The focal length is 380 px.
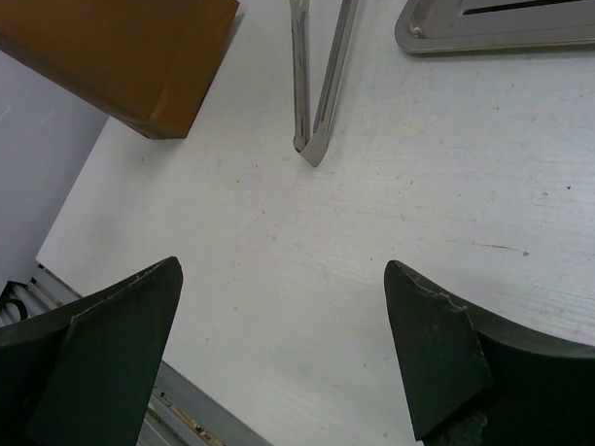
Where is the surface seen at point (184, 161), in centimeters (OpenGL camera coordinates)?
(-14.1, 7.6, -47.3)

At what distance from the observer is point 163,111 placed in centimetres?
47.3

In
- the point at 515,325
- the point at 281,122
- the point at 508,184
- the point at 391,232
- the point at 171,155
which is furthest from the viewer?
the point at 171,155

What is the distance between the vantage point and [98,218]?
0.58 meters

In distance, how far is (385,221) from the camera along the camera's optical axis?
25.6 cm

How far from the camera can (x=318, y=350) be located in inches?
9.80

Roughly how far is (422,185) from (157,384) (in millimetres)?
285

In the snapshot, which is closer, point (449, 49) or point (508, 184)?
point (508, 184)

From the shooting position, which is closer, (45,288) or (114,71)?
(114,71)

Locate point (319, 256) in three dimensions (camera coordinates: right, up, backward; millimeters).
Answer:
(16, -24, -280)

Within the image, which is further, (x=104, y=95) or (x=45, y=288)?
(x=45, y=288)

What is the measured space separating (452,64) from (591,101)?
0.317 feet

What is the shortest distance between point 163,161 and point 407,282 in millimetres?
454

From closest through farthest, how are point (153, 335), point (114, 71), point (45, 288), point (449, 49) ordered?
point (153, 335), point (449, 49), point (114, 71), point (45, 288)

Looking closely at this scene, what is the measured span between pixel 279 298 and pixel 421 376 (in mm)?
187

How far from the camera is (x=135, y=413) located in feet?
0.36

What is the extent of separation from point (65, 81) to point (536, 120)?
1.517 feet

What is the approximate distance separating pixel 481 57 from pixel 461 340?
0.24 m

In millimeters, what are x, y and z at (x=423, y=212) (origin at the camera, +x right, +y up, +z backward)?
(80, 7, -241)

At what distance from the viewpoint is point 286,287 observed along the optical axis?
0.945ft

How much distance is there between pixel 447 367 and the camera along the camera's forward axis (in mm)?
90

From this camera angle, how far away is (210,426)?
28.4 centimetres

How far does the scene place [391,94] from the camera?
29.8cm
